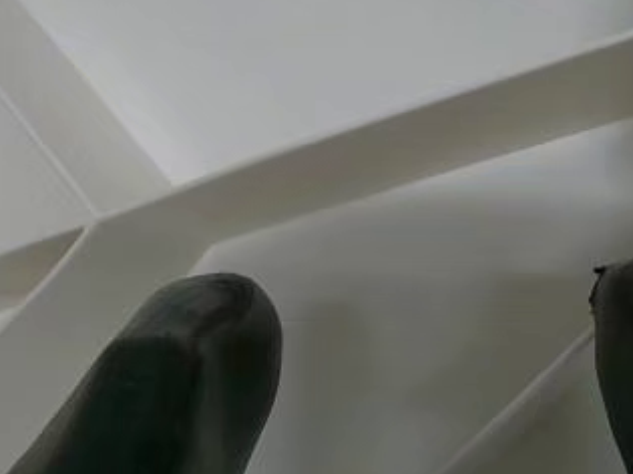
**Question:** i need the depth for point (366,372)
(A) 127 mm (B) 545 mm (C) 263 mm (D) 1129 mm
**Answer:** A

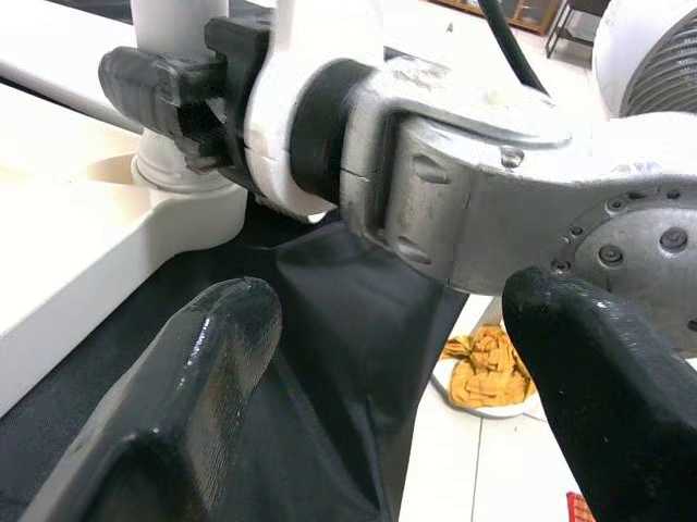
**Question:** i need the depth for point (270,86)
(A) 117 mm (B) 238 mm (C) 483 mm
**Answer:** A

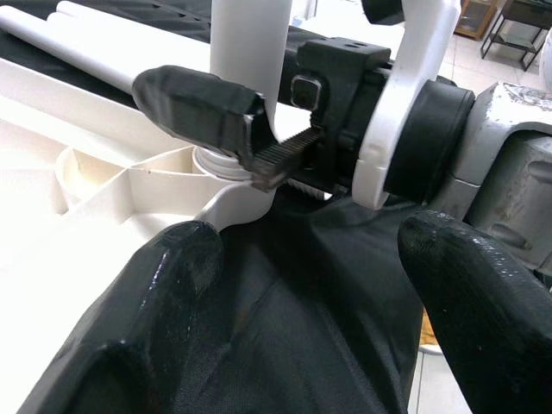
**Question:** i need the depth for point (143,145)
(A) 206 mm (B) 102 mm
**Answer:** A

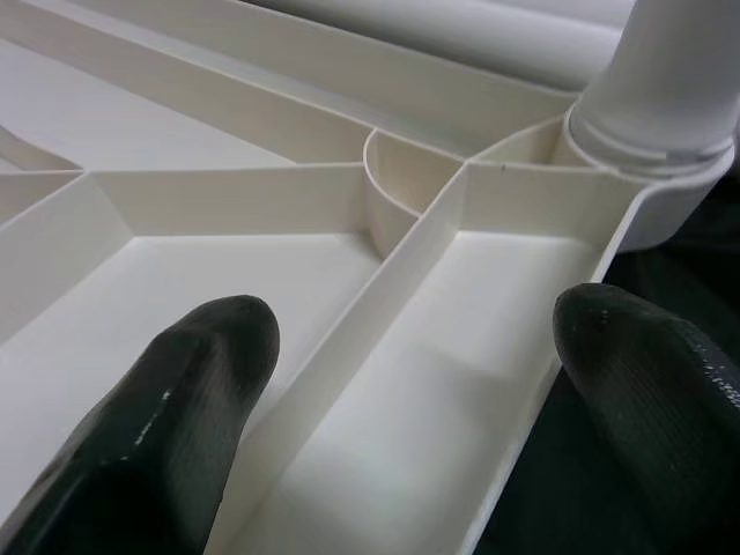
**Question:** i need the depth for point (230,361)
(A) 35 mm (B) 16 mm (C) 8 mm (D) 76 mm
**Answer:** D

